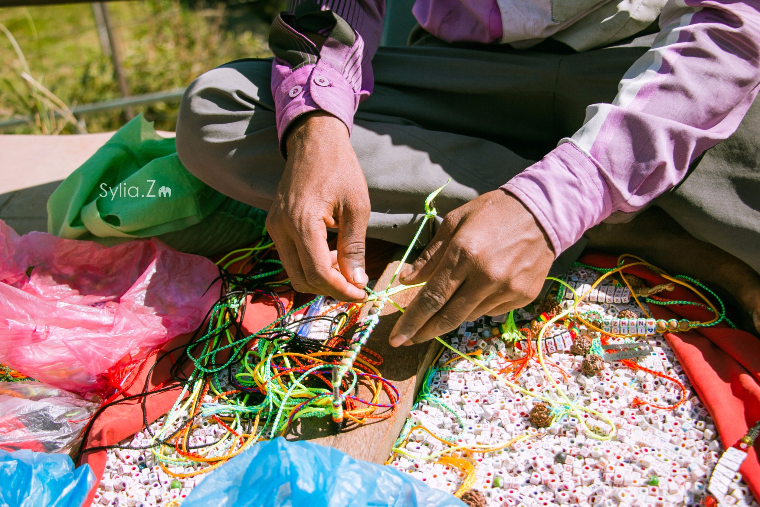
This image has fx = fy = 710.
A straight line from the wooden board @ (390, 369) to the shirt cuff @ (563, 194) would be 252mm long.
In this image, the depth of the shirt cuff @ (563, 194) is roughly 648mm.
